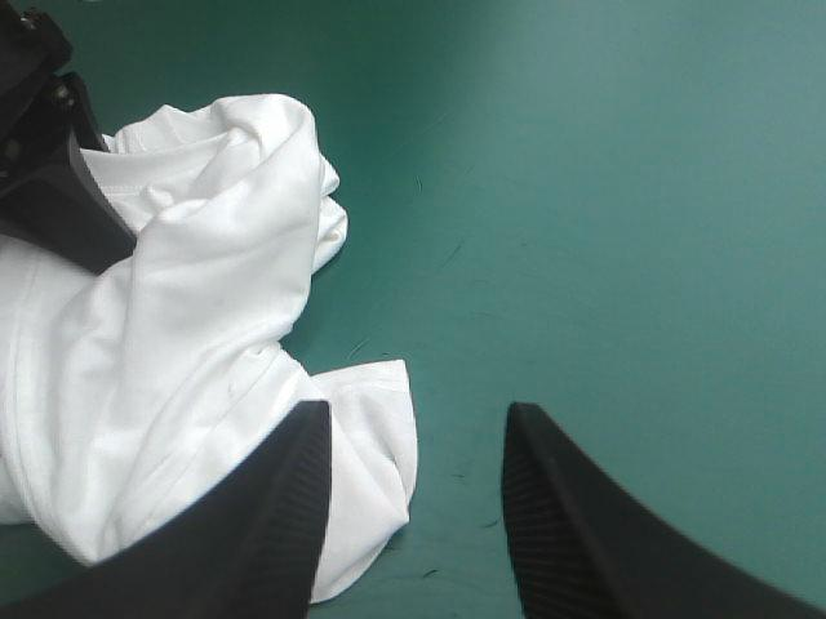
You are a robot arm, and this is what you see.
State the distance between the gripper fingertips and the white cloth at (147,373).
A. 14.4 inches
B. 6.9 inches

B. 6.9 inches

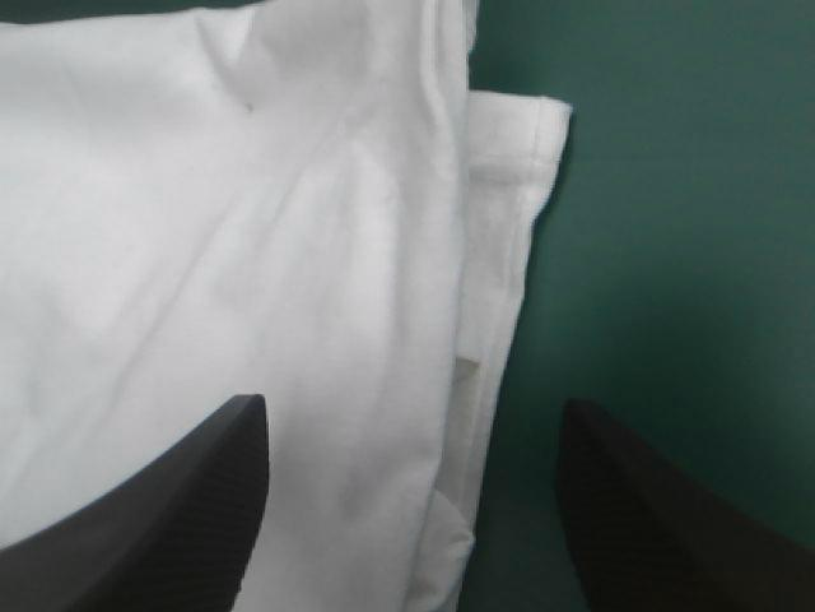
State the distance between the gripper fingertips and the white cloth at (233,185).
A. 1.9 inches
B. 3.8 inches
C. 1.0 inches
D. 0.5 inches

B. 3.8 inches

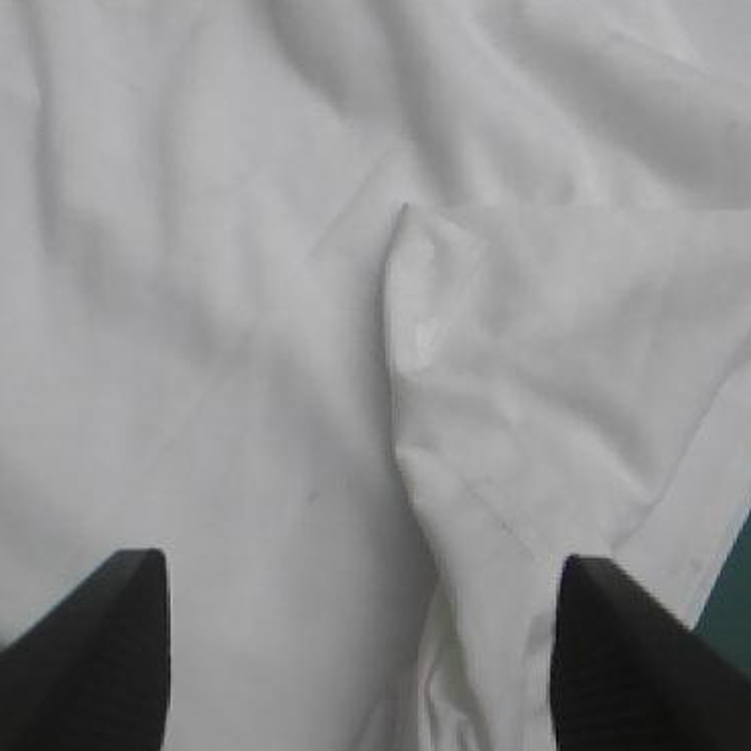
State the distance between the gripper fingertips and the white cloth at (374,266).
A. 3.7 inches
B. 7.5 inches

B. 7.5 inches

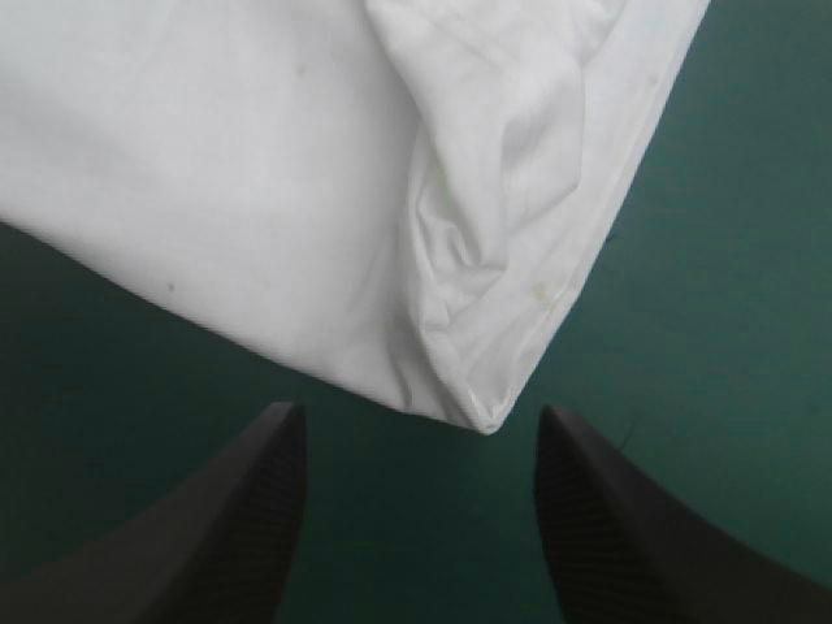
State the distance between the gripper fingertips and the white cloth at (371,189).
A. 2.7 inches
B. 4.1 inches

B. 4.1 inches

